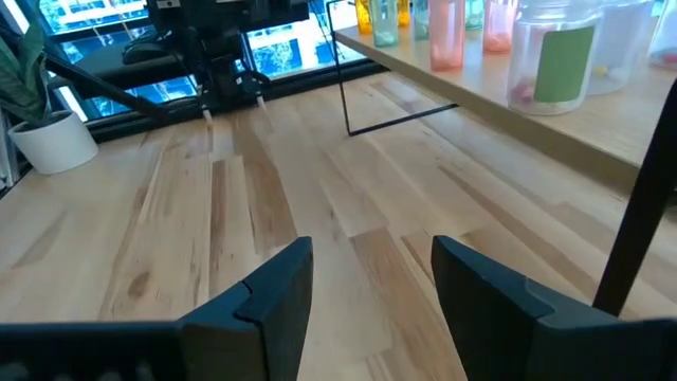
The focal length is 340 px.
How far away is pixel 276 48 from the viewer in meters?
1.683

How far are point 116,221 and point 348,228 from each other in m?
0.289

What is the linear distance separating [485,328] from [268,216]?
0.323 m

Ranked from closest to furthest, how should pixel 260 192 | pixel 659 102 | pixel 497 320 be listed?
pixel 497 320
pixel 659 102
pixel 260 192

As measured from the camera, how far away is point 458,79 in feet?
0.705

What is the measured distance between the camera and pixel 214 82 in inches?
25.69

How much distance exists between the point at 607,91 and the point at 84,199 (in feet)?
1.913

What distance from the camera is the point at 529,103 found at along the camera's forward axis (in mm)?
160

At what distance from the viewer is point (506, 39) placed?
0.807ft

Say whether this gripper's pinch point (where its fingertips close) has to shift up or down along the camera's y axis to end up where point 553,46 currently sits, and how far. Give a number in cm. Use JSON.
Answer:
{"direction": "up", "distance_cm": 7.9}

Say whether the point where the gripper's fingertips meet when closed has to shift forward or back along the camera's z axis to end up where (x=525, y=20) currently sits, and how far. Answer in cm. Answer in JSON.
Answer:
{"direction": "forward", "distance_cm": 3.8}

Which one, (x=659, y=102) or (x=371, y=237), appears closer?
(x=659, y=102)

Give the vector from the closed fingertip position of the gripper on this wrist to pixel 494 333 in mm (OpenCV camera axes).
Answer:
(21, 11, -38)

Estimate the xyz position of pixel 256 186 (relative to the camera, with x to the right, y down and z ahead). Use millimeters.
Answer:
(-112, -6, 431)

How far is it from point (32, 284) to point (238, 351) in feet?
1.381

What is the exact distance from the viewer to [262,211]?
38.5 cm

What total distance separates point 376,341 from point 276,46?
169.6 centimetres

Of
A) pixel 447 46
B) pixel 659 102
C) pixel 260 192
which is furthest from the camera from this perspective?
pixel 260 192

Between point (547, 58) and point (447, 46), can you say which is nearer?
point (547, 58)

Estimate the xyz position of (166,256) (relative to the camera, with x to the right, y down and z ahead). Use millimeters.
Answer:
(-180, 66, 343)

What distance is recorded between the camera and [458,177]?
38.5 cm

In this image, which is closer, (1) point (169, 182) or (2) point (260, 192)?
(2) point (260, 192)

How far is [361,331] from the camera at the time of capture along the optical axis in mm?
245

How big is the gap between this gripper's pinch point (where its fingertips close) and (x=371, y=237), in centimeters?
21.8

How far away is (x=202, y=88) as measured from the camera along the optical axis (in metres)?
0.678

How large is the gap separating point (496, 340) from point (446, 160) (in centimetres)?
36.6

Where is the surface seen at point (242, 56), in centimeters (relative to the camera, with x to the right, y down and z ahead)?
(-20.0, -26.2, 66.3)
